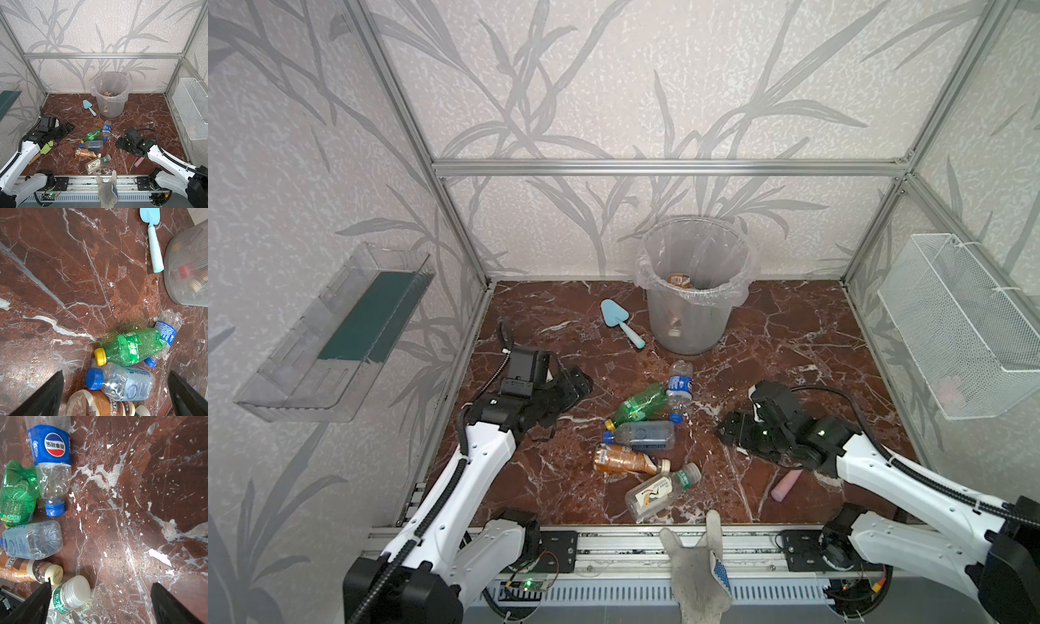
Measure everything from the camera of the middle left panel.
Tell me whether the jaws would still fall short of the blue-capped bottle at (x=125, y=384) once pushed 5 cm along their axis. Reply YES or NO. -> YES
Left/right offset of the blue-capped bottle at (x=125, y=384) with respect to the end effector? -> right: 2.2 cm
